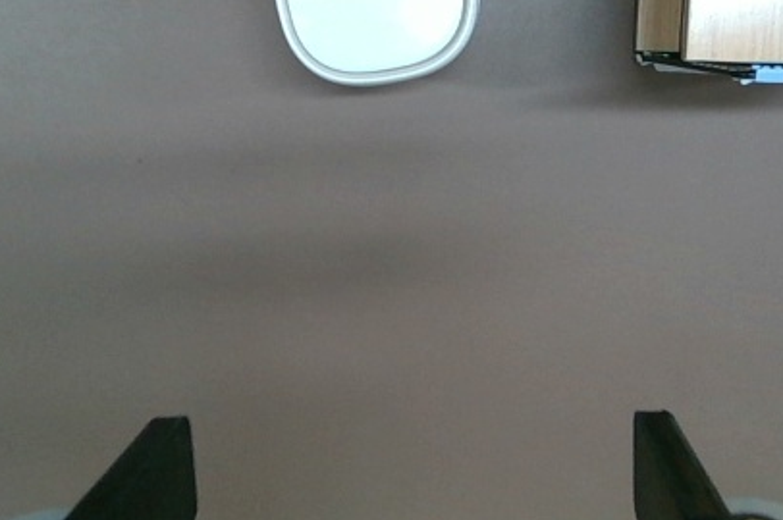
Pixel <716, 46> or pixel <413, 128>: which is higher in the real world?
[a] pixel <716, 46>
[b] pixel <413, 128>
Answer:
a
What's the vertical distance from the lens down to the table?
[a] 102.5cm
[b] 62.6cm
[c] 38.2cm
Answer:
b
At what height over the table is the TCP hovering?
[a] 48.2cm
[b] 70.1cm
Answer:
a
